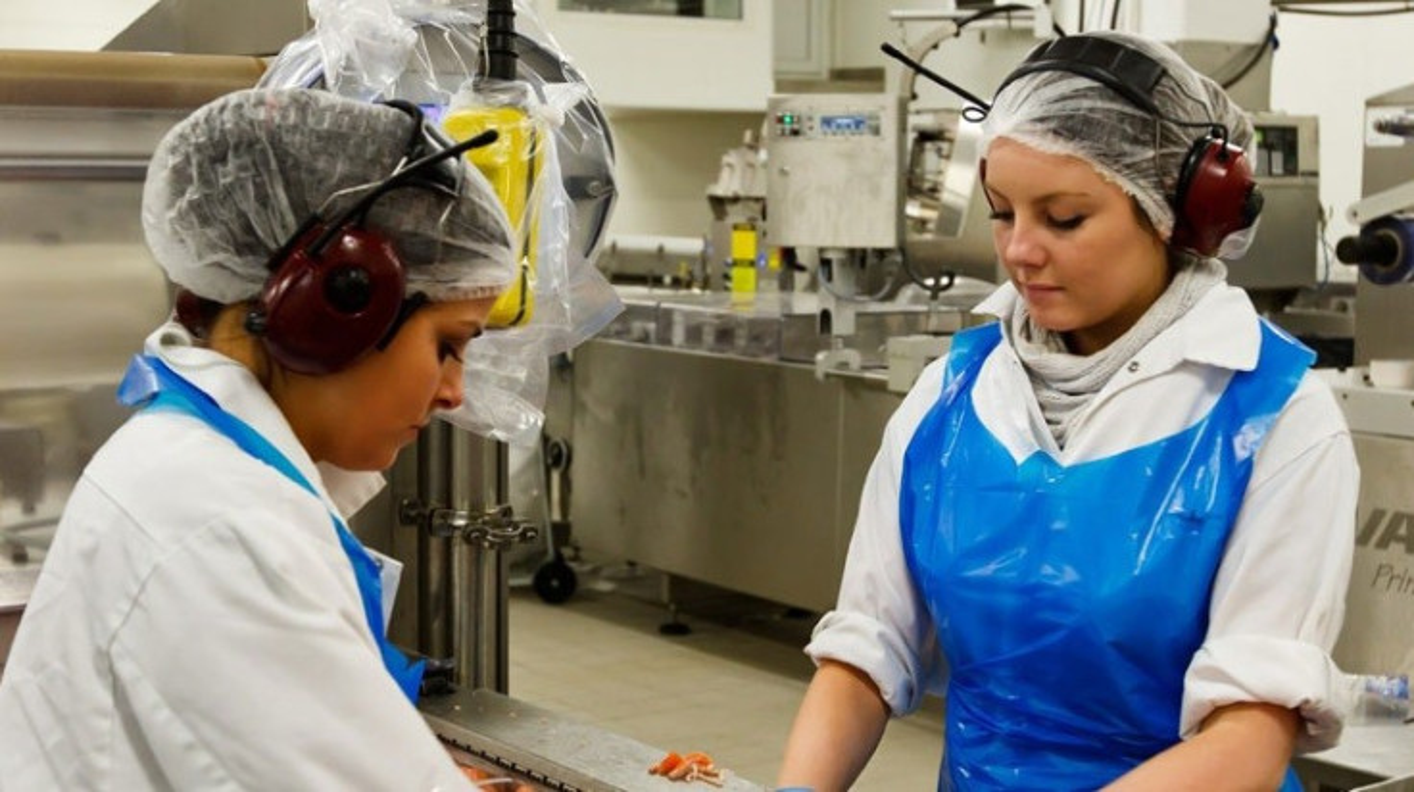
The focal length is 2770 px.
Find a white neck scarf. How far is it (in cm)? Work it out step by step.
Pixel: (1097, 370)
Edges: (1032, 387), (1226, 268)
Size in the image = sqrt((1226 - 1032)^2 + (387 - 268)^2) = 228 px
Actual size: about 23.6 cm
Depth = focal length * actual size / size in the image = 2770 * 23.6 / 228 = 286.7 cm
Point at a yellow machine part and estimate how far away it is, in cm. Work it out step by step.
Pixel: (511, 191)
Edges: (496, 108), (527, 321)
Size in the image = sqrt((527 - 496)^2 + (321 - 108)^2) = 215 px
Actual size: about 22.5 cm
Depth = focal length * actual size / size in the image = 2770 * 22.5 / 215 = 289.9 cm
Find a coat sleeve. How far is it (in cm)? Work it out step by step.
Pixel: (1284, 579)
Edges: (1265, 702), (1318, 383)
Size in the image = sqrt((1318 - 1265)^2 + (702 - 383)^2) = 323 px
Actual size: about 31.2 cm
Depth = focal length * actual size / size in the image = 2770 * 31.2 / 323 = 267.6 cm
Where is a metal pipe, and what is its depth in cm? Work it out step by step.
Pixel: (481, 564)
Edges: (475, 435), (483, 687)
Size in the image = sqrt((483 - 475)^2 + (687 - 435)^2) = 252 px
Actual size: about 30.1 cm
Depth = focal length * actual size / size in the image = 2770 * 30.1 / 252 = 330.9 cm
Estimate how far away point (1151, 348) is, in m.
2.806
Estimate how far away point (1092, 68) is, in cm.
281.2
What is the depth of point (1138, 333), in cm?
282.7
